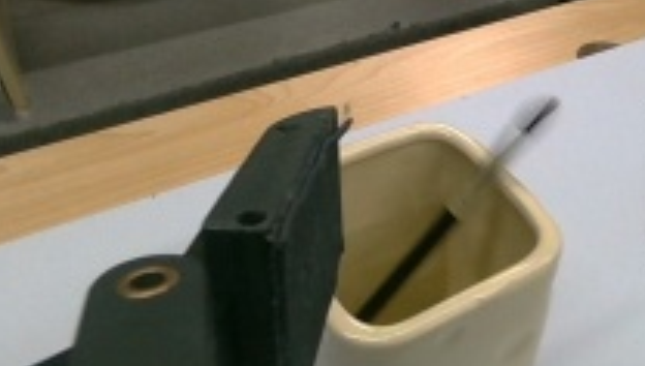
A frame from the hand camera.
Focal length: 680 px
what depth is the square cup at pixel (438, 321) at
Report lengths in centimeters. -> 19.0 centimeters
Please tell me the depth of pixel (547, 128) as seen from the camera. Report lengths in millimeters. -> 409 millimeters
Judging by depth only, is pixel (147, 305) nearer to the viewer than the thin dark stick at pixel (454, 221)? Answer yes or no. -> Yes
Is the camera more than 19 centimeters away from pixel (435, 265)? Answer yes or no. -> Yes
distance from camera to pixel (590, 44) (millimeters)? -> 509 millimeters
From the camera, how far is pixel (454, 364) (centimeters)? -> 20.8 centimeters
